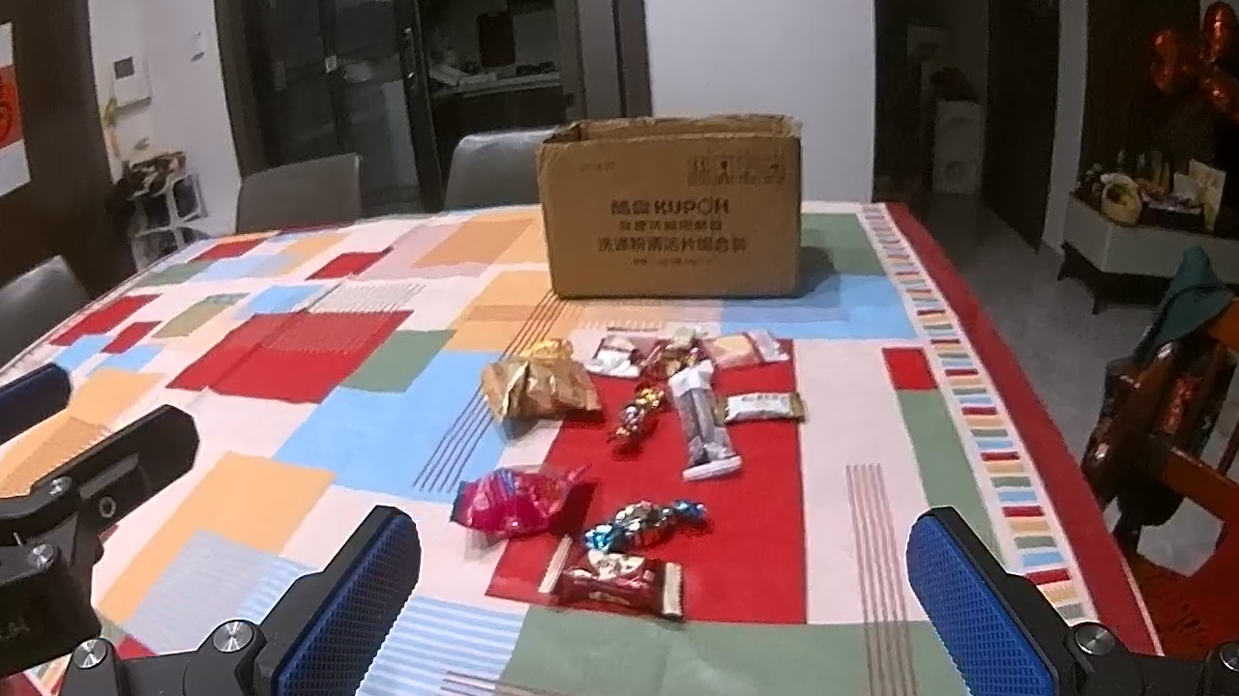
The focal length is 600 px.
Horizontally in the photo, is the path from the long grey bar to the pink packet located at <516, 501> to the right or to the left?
Left

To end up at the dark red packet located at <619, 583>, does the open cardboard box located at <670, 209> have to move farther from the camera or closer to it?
Closer

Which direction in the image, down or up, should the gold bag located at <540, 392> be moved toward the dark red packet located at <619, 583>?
Down

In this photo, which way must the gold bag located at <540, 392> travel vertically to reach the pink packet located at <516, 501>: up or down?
Down

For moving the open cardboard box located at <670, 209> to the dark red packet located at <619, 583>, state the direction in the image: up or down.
Down

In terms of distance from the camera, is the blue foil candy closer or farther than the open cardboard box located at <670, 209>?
Closer

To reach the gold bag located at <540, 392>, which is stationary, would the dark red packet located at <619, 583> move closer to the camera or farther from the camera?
Farther

